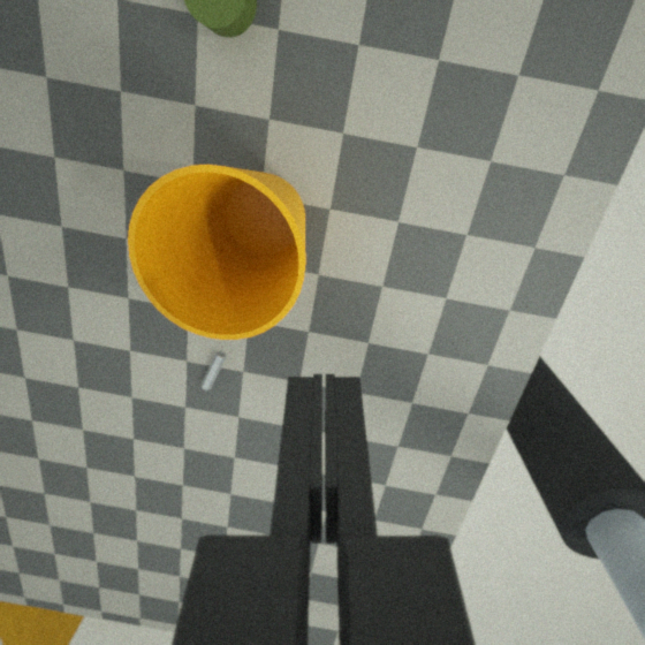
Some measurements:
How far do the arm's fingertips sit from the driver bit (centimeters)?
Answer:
25
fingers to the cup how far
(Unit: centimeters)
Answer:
19
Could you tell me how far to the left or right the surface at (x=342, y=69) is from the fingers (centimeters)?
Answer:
right 1
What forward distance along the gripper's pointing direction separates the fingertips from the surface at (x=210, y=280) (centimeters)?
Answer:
14
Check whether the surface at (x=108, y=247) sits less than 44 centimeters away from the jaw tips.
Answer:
Yep.
